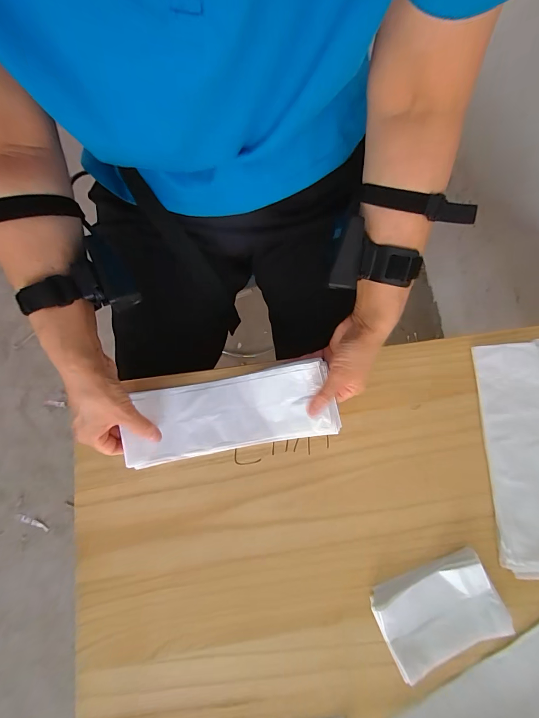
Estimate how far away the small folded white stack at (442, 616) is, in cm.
36.1
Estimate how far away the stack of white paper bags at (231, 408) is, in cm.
39.6
